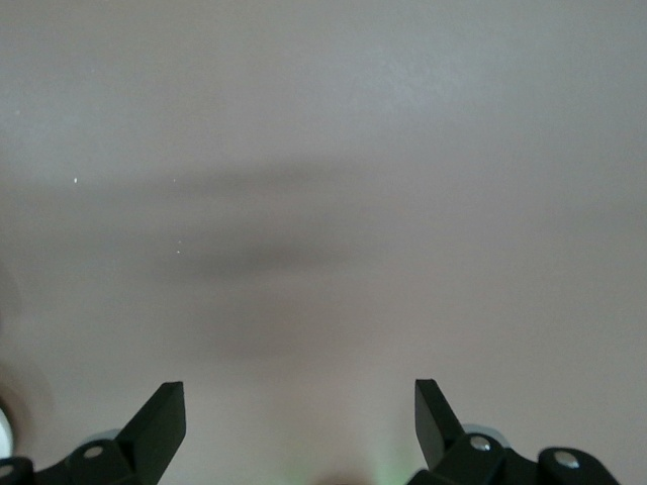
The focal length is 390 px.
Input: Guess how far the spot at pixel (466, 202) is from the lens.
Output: It's 49.6 centimeters away.
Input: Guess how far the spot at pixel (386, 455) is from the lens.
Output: It's 62.6 centimeters away.
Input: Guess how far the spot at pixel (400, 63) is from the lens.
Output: It's 44.9 centimeters away.
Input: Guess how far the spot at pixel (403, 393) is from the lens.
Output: It's 58.8 centimeters away.
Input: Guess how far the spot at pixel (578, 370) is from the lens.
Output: It's 56.5 centimeters away.
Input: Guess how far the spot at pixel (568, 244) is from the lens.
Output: It's 50.7 centimeters away.
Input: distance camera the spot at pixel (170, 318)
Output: Its depth is about 56.4 centimeters.
